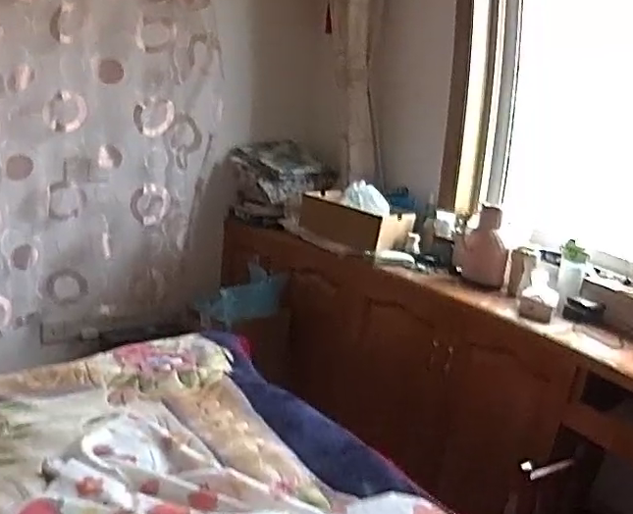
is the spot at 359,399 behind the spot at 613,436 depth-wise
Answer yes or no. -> yes
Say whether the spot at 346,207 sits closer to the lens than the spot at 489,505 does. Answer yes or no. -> no
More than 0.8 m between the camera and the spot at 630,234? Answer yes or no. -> yes
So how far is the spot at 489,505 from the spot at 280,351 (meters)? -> Close to 0.91 m.
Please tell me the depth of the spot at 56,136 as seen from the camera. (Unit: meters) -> Around 1.92 m.
